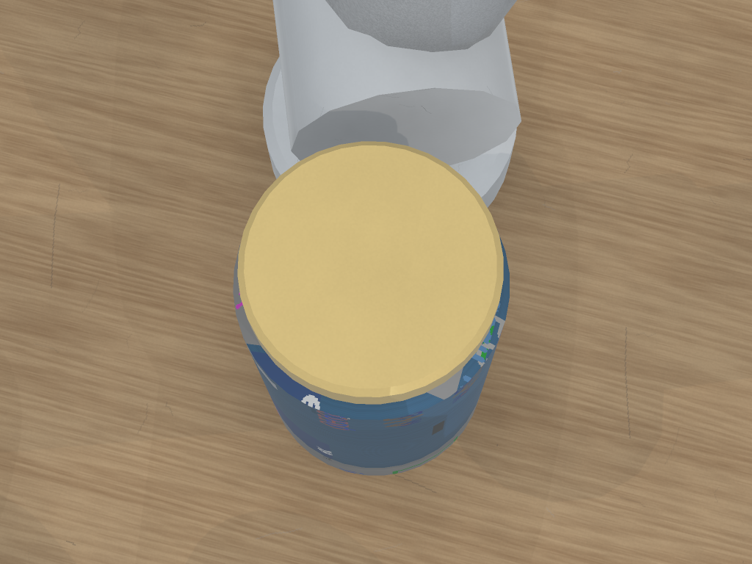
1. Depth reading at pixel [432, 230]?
15.3 inches
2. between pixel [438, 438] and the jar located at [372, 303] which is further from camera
pixel [438, 438]
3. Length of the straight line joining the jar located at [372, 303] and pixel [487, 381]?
6.2 inches
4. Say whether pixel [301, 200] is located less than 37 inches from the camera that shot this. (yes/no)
yes
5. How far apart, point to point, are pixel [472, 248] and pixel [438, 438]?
4.1 inches
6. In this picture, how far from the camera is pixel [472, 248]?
15.2 inches
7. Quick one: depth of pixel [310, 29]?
16.7 inches
